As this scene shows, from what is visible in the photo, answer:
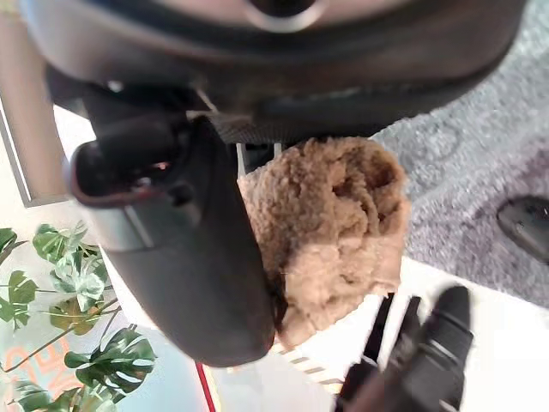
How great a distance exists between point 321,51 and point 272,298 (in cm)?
6.9

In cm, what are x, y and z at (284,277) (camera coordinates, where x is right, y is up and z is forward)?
(0.3, -2.0, 8.2)

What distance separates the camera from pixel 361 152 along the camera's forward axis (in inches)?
3.19

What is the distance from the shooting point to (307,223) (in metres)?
0.078

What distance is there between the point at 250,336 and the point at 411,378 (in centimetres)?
12.2

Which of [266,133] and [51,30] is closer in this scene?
[51,30]

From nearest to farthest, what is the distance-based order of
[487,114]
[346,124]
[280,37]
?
1. [280,37]
2. [346,124]
3. [487,114]

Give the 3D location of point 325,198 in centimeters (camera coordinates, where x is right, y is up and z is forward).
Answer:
(1.6, 0.4, 7.7)

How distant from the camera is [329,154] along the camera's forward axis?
0.255 feet

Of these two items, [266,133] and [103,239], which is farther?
[266,133]

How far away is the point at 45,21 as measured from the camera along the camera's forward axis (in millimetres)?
39

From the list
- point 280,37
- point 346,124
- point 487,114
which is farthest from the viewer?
point 487,114

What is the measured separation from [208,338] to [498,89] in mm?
475

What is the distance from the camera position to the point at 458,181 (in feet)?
1.337

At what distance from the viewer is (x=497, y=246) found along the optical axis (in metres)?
0.391

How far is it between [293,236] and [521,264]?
1.546 ft

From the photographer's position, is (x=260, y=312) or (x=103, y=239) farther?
(x=260, y=312)

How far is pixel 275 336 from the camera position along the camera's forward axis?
3.43 inches

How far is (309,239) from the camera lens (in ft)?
0.253

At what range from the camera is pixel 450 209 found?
0.421 metres

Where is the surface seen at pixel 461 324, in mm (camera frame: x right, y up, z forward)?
(115, -68, 158)

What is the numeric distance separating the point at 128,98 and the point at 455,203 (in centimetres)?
48.6
